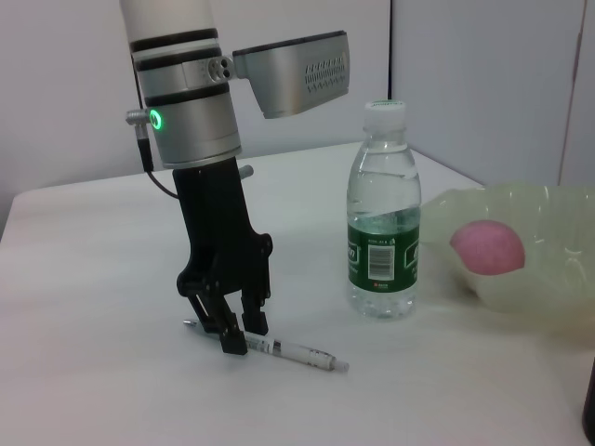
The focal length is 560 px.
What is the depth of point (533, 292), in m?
0.44
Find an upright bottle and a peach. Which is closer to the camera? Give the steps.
Upright bottle: at (383, 213), depth ≈ 43.9 cm
Peach: at (487, 248), depth ≈ 48.6 cm
Compare the depths: 43.9 < 48.6
Closer: upright bottle
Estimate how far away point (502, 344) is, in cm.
44.8
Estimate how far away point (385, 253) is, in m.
0.45
